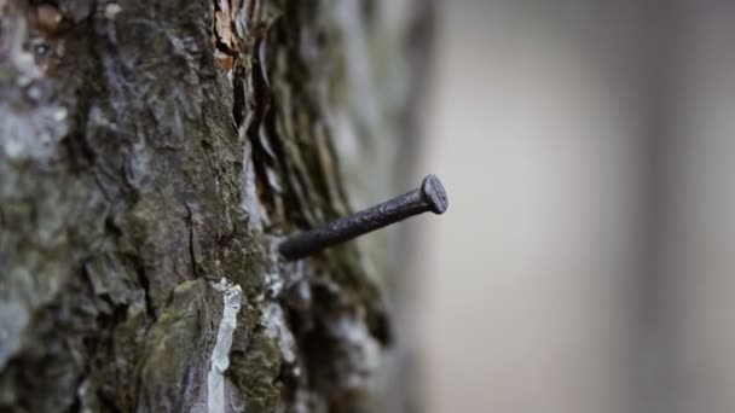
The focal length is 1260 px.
What's the z-distance of the nail shaft from the camera?
Approximately 30.3 cm.
Give an estimate of the distance between the nail shaft at <368, 220> and the surface at <267, 196>.
Approximately 4.3 cm.
If you measured straight from the surface at <259, 290> to the surface at <183, 124> with a ruler, what would you get?
Approximately 4.9 cm.
please estimate depth for the surface at <181, 265>
Approximately 29.4 cm.
the depth at the surface at <267, 196>?
Approximately 33.6 cm.
Along the viewing direction, how far away is the surface at <259, 290>?
Approximately 31.7 cm.
how far away is the surface at <183, 124> from the camera in this shot
Approximately 29.5 cm.
